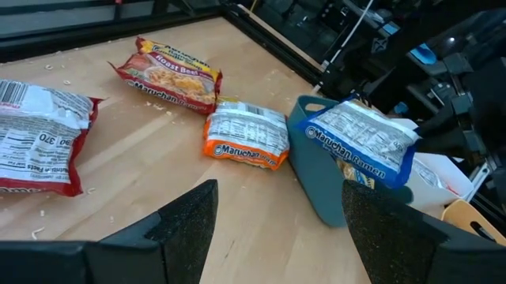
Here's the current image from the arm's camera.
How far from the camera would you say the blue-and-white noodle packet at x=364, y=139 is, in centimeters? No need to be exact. about 31 cm
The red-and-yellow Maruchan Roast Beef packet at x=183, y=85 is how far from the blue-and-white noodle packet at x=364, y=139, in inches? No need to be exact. about 10 in
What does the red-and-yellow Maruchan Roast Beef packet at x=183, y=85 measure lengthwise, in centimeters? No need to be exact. about 13 cm
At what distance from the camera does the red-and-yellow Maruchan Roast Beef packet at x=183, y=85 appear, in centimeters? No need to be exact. about 35 cm
